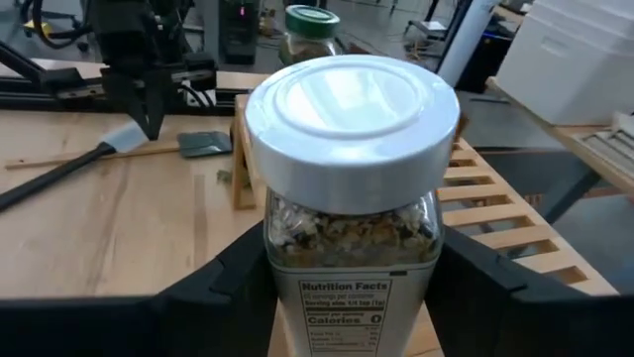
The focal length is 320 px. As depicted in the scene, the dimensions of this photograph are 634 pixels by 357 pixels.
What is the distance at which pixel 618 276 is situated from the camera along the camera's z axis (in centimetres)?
159.4

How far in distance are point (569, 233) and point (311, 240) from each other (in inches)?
87.20

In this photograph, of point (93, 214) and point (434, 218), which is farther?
point (93, 214)

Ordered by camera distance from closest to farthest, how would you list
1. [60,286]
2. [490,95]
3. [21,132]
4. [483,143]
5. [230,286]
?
[230,286] < [60,286] < [21,132] < [483,143] < [490,95]

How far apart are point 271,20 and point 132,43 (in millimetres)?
3191

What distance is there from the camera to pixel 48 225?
1.219ft

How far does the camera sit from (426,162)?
6.0 centimetres

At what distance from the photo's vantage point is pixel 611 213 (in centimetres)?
200.3

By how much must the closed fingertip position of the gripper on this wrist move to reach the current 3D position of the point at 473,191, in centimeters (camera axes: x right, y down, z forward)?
(13.9, -0.5, 19.6)

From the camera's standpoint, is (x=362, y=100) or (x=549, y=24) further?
(x=549, y=24)

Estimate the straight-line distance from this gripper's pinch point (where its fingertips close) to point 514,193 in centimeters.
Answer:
27.8

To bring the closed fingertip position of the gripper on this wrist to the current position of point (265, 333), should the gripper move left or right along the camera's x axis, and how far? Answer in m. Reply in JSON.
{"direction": "left", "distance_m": 0.023}

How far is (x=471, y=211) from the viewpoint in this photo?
0.930ft

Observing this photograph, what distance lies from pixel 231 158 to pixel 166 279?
0.224 m

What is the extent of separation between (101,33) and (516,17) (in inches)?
113.28

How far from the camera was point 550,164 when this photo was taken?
232.7 cm

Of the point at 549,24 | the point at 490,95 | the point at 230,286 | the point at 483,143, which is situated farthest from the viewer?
the point at 490,95

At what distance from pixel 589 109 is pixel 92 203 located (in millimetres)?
1188

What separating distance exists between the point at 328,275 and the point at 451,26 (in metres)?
4.032

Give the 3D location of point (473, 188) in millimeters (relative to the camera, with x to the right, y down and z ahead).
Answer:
(152, 11, 310)

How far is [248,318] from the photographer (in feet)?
0.221

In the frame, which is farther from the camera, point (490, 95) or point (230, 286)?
point (490, 95)

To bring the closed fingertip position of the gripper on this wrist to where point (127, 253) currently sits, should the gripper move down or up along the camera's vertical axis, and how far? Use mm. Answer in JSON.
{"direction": "down", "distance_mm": 68}

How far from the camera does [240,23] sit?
2.427 metres

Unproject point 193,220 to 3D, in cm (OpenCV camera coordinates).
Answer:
(-15.9, 5.6, 41.8)

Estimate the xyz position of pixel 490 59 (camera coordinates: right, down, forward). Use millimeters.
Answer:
(1539, -1034, 2809)

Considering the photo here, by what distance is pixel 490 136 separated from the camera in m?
2.485
